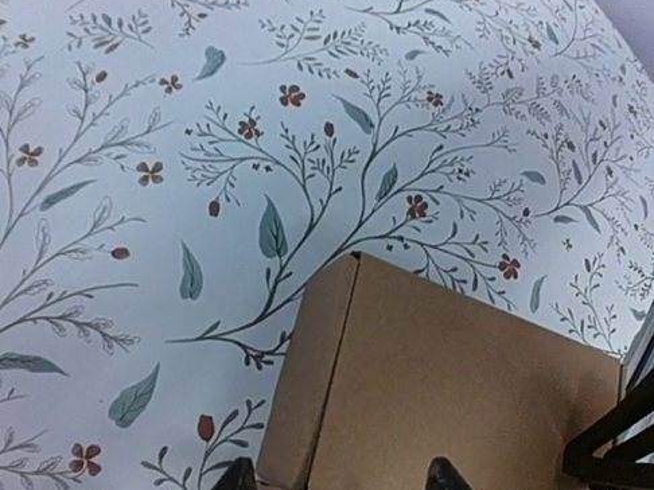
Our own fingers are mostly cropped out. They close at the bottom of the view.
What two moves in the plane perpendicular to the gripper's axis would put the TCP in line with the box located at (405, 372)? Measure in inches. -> Aligning the claw with the box located at (405, 372) in the end effector's frame takes 0.9 inches right and 1.0 inches down.
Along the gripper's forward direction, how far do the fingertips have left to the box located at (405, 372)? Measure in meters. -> Ignoring sideways offset, the box located at (405, 372) is ahead of the fingertips along the tool axis by 0.068 meters.
